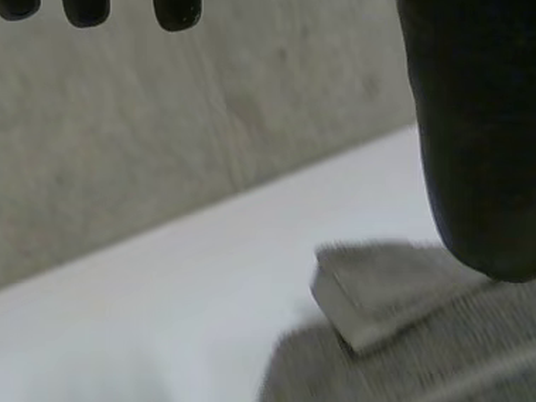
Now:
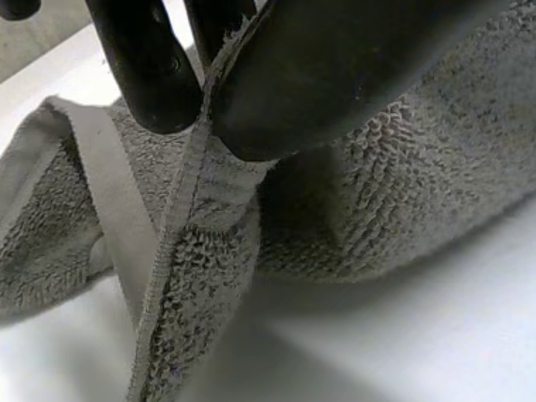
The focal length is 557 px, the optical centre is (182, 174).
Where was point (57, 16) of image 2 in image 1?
[259, 160]
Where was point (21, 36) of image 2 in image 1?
[218, 173]
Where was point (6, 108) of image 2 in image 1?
[187, 260]
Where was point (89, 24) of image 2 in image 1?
[290, 175]
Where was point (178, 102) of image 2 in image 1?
moved
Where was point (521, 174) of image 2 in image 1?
out of view
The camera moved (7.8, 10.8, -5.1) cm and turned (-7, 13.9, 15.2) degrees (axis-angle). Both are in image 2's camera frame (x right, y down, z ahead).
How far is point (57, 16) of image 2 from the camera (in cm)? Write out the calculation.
Same point in image 1: (259, 160)
Lens distortion: small
Corrected for the turn = (259, 160) rotated by (7, -13.9, -15.2) degrees = (109, 90)
Shift in y = 90 - 16 = 74 px
Pixels from centre = 90 - 174 = -84 px
Depth = (focal length · move down - pixels from centre · move ahead) / shift = (557 · 10.8 - (-84) · (-5.1)) / 74 = (6015.6 - 428.4) / 74 = 5587.2 / 74 = 75.5 cm
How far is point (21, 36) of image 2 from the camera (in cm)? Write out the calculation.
Same point in image 1: (218, 173)
Lens distortion: small
Corrected for the turn = (218, 173) rotated by (7, -13.9, -15.2) degrees = (72, 113)
Shift in y = 113 - 36 = 77 px
Pixels from centre = 113 - 174 = -61 px
Depth = (focal length · move down - pixels from centre · move ahead) / shift = (557 · 10.8 - (-61) · (-5.1)) / 77 = (6015.6 - 311.1) / 77 = 5704.5 / 77 = 74.1 cm
